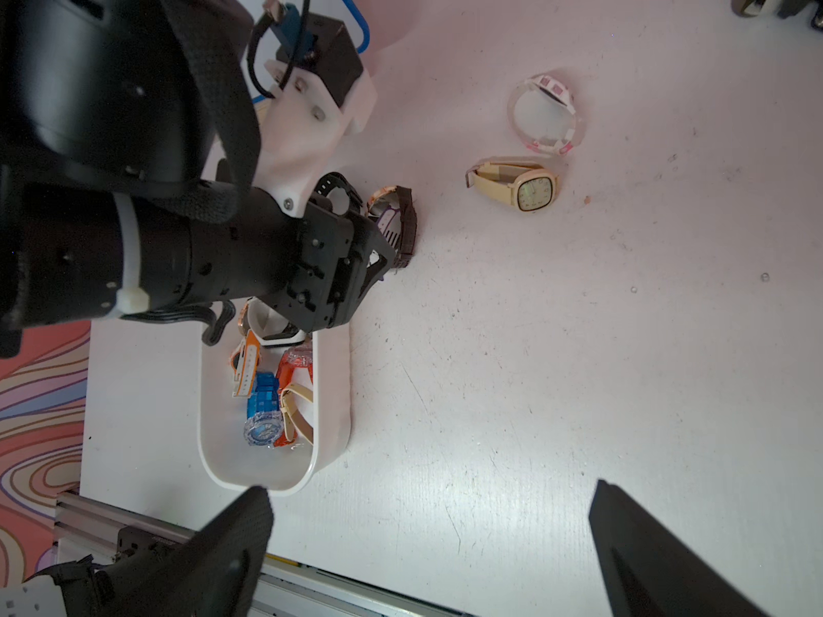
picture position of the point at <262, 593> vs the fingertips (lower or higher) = lower
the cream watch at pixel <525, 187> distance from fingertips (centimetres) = 25.2
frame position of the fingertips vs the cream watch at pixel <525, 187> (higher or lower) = lower
